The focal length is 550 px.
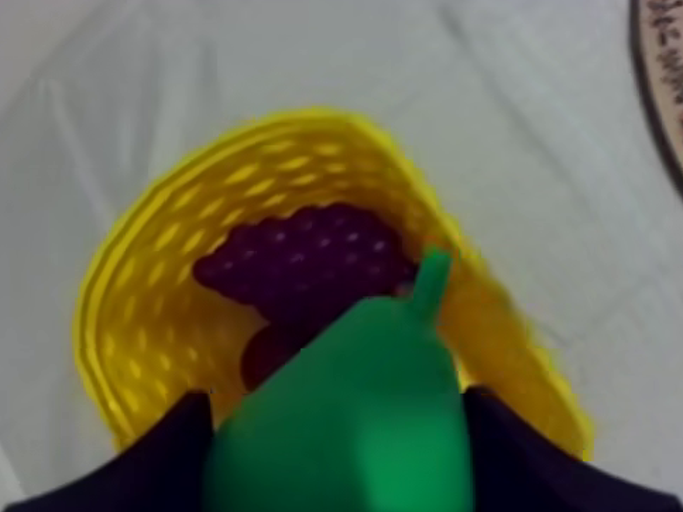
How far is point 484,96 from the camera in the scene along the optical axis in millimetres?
306

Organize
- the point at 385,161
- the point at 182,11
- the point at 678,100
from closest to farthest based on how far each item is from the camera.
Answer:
the point at 385,161 → the point at 678,100 → the point at 182,11

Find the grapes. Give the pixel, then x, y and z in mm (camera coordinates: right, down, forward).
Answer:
[301,263], at (-21, 4, 284)

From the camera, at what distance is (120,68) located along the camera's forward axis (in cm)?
37.3

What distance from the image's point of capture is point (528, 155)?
0.986 ft

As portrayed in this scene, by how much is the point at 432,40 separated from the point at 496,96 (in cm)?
5.3

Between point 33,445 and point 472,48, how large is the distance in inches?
18.05

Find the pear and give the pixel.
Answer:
(345, 419)

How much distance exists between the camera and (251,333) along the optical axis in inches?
12.57

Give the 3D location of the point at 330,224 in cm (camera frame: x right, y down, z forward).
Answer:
(-0.5, -1.6, 28.4)

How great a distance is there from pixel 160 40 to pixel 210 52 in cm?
4.8

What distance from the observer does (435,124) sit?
0.31m

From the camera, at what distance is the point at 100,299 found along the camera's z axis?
9.84 inches

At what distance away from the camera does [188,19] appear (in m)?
0.36

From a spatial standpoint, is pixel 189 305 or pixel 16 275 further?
pixel 16 275

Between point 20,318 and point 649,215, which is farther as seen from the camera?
point 20,318

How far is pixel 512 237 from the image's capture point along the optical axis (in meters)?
0.30

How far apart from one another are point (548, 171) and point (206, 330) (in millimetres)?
217

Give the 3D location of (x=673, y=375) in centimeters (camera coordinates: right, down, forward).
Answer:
(20.0, 7.1, 27.8)
